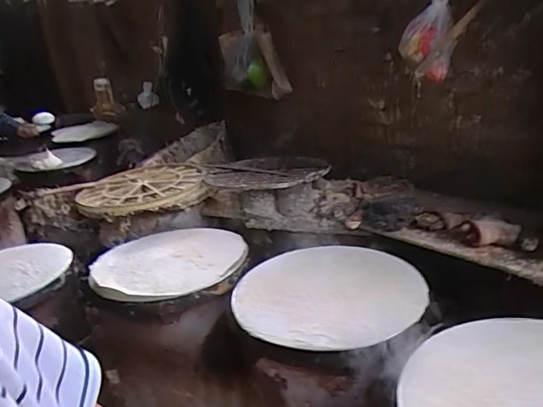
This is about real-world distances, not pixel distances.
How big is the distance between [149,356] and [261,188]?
510 millimetres

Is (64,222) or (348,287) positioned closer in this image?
(348,287)

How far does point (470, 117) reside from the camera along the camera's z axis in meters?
1.409

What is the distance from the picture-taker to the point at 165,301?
969 millimetres

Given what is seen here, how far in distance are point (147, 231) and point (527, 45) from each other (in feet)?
3.746

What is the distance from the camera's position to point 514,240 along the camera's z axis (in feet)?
3.138

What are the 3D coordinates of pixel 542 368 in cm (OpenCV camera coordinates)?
(37.4, 22.8, 64.8)

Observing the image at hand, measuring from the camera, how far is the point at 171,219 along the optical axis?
1.381m

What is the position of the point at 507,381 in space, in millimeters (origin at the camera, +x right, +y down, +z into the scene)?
(317, 239, 629)

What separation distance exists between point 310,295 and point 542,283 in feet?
1.379

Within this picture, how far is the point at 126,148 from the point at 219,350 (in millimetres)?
1747

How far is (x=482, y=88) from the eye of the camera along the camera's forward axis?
1.352 meters

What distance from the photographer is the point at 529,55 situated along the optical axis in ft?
3.875

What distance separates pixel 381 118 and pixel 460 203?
611 mm

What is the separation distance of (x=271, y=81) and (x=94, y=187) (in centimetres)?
84.4

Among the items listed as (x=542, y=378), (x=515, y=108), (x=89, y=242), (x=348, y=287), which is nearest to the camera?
(x=542, y=378)

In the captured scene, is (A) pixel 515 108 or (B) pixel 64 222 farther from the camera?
(B) pixel 64 222

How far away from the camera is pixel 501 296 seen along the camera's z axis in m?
0.825

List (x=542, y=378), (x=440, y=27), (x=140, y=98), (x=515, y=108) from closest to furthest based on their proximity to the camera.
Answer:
(x=542, y=378) < (x=440, y=27) < (x=515, y=108) < (x=140, y=98)

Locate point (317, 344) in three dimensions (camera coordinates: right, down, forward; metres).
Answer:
(0.076, 0.232, 0.770)

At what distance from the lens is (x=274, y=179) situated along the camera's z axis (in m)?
1.382

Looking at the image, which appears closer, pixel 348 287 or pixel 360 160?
pixel 348 287

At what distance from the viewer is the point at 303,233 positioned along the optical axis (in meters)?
1.288
